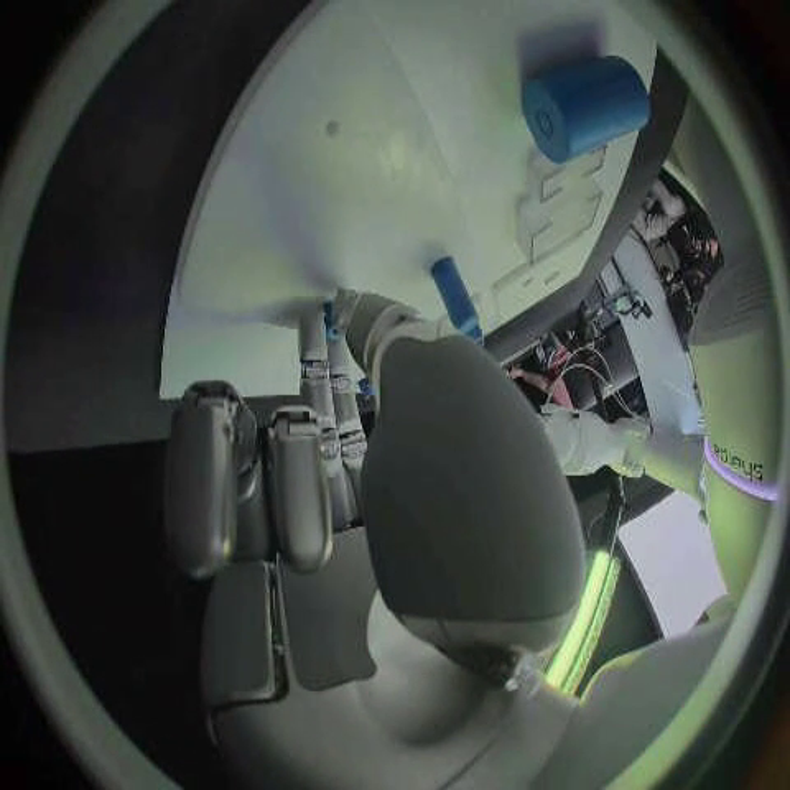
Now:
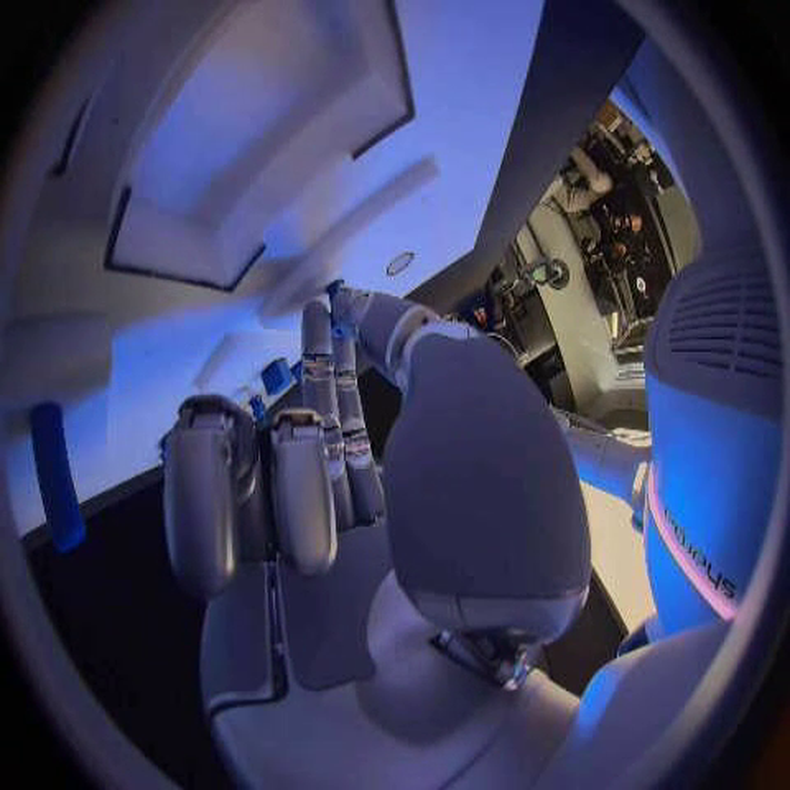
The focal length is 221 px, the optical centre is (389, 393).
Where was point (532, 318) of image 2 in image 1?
[615, 349]
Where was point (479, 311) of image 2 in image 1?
[572, 333]
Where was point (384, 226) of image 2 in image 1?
[556, 257]
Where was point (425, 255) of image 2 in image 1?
[559, 276]
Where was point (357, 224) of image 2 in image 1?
[550, 255]
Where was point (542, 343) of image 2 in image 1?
[625, 374]
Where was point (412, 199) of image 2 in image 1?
[569, 247]
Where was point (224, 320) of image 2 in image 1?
[489, 283]
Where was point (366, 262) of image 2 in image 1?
[542, 274]
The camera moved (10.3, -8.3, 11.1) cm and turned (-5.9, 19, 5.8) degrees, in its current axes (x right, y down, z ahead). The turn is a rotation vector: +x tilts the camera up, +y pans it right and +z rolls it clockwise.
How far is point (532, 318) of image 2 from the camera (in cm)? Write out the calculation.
Match in image 1: (615, 349)
Lens distortion: too large to triangulate
Depth ≈ 127.3 cm
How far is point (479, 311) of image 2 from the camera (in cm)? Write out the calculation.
Match in image 1: (572, 333)
Lens distortion: too large to triangulate
Depth ≈ 60.7 cm
